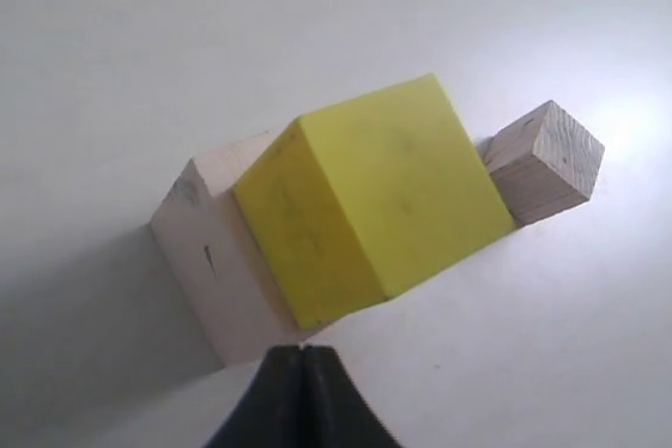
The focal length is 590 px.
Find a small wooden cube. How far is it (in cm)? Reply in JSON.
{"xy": [544, 158], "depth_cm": 35.2}
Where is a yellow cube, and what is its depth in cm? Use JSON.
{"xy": [373, 193], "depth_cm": 17.4}
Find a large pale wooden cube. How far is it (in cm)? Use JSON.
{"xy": [209, 244], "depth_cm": 23.8}
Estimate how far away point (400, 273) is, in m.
0.17
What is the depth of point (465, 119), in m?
0.41
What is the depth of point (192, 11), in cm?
33.7
